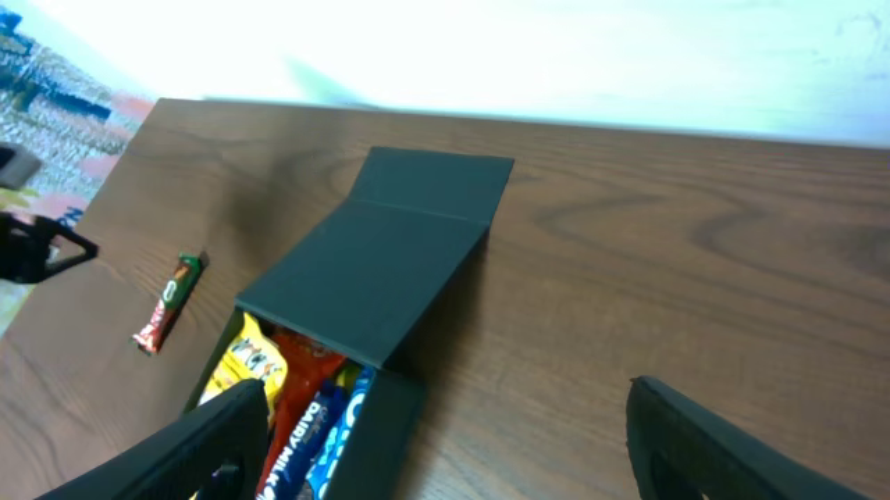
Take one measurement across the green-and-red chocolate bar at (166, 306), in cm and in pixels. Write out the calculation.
True size ~ 14.3 cm
Opposite edges: (141, 350), (196, 255)
Size in pixels = sqrt((196 - 141)**2 + (350 - 255)**2) = 110 px
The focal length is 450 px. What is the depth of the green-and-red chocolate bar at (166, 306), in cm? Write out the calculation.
Depth = focal length * true size / size in pixels = 450 * 14.3 / 110 = 58.5 cm
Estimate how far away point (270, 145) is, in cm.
68.7
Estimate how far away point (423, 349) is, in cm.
43.0
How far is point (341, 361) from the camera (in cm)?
43.3
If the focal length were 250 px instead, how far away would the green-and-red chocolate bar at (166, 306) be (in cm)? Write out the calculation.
Depth = focal length * true size / size in pixels = 250 * 14.3 / 110 = 32.5 cm
